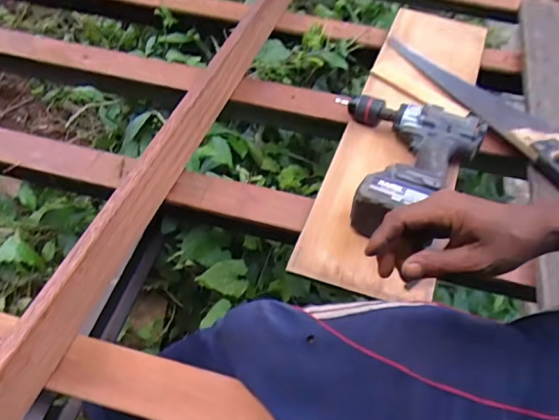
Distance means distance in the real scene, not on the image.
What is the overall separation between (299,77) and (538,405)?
76.1 cm

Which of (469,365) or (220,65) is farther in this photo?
(220,65)

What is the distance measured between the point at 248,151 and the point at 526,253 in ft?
1.95

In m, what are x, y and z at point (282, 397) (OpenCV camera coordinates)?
(0.003, 0.193, 0.472)

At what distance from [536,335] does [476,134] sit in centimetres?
34.6

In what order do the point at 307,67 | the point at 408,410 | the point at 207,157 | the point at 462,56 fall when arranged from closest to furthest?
the point at 408,410 < the point at 207,157 < the point at 307,67 < the point at 462,56

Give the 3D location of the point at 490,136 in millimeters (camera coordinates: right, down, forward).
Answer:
(342, -119, 741)

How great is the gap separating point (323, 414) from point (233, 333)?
13.7 centimetres

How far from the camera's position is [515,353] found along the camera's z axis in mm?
429

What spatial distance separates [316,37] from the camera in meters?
0.91

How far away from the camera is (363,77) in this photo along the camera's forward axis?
1.06 meters

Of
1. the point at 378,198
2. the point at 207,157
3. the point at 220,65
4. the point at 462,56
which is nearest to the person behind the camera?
the point at 378,198

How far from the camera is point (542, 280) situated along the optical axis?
616mm

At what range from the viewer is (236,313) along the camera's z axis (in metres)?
0.56

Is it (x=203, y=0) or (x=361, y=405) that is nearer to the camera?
(x=361, y=405)

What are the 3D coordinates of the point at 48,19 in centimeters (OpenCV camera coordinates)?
(-65.5, -53.9, 129.6)

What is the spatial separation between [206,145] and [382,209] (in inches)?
15.54

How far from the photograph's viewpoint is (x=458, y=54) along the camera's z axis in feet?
3.36

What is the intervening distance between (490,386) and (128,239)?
0.47 metres

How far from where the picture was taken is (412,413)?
1.356 ft

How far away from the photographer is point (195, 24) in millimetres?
993

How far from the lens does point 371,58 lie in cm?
97.4

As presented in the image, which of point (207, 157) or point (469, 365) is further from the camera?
point (207, 157)
